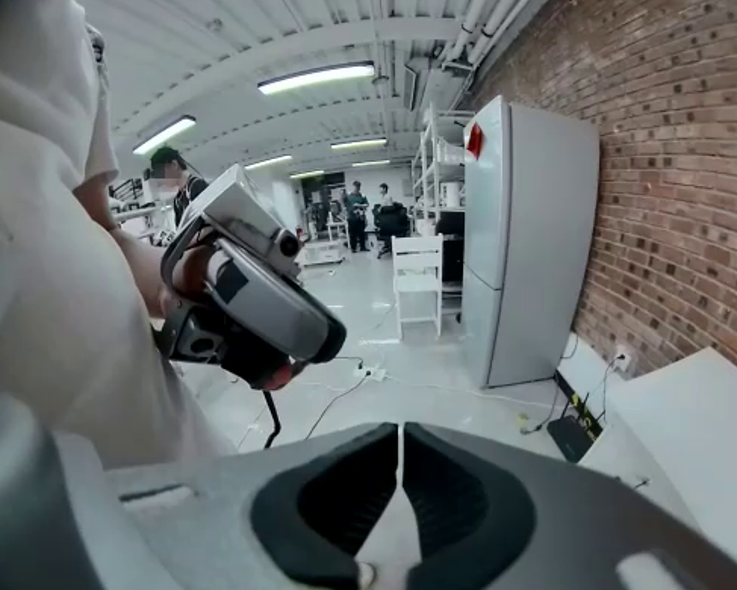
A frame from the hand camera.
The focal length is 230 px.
Input: Please report the distance between the lens and point 553,365.
Output: 1156 millimeters
Input: How far does the camera sit from point 409,200?
Output: 5333 millimeters
Input: closest to cam between point 342,359 and point 503,136?
Output: point 503,136
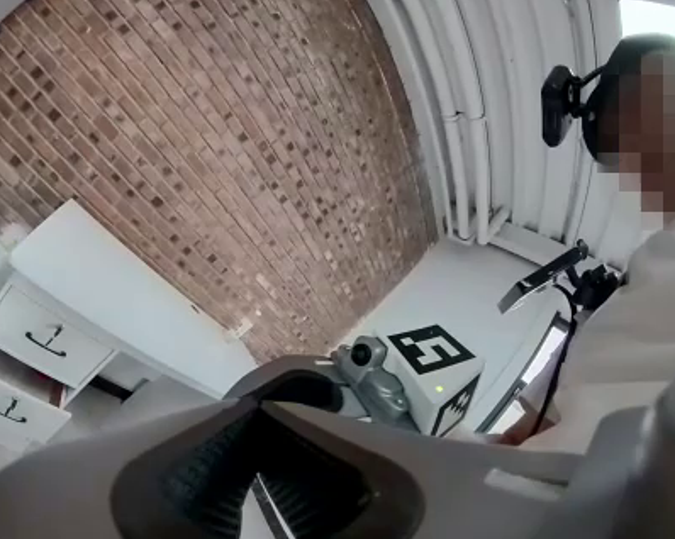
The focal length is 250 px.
Input: Please report the distance between the lens and point 443,192.
Output: 1952 millimeters
Input: How far does the camera sit from point 90,136?
Output: 605 millimeters
Input: closest to cam between point 41,411 and point 223,182?
Output: point 41,411
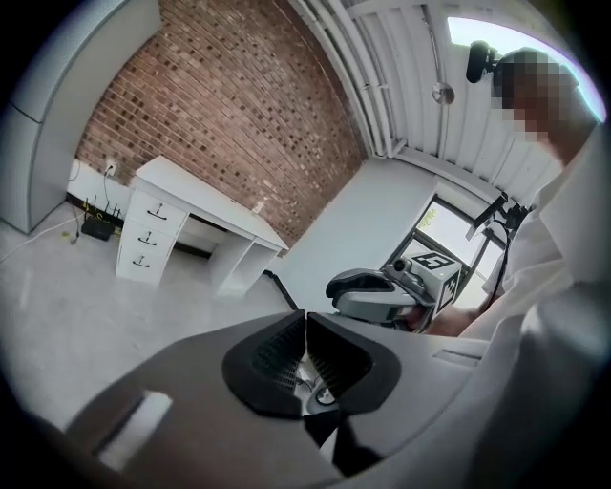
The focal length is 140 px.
Input: Please report the distance between the lens and point 355,235.
Output: 1851 millimeters
Input: How far does the camera sit from point 256,133?
Output: 1084 millimeters
Input: closest to cam between point 186,333 and point 414,194?
Output: point 186,333
